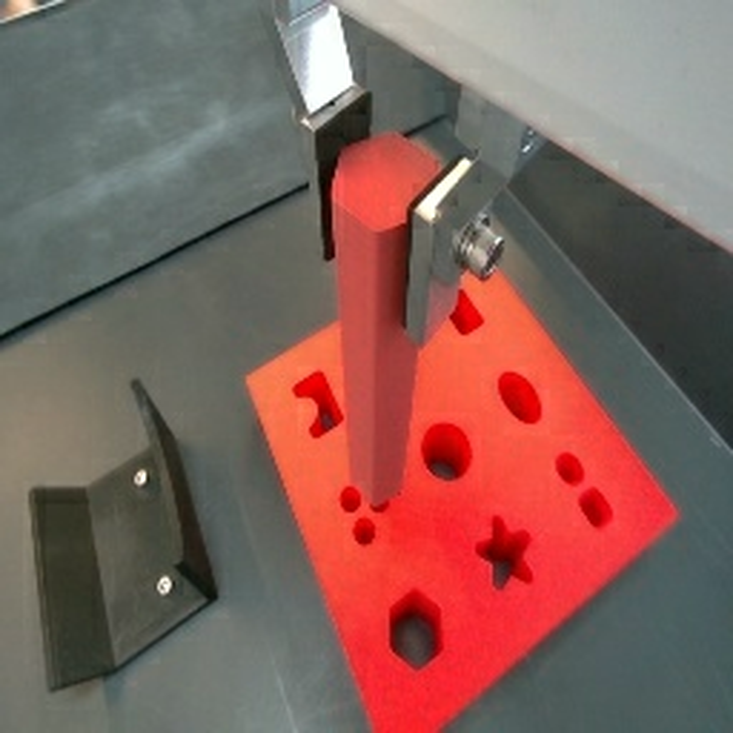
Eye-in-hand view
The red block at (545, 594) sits twenty-eight centimetres from the camera.
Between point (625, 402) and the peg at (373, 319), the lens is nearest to the peg at (373, 319).
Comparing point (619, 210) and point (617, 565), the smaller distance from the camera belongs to point (617, 565).
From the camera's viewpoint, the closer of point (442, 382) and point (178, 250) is point (442, 382).
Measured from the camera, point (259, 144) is fifty-one centimetres away.
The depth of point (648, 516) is thirty centimetres.
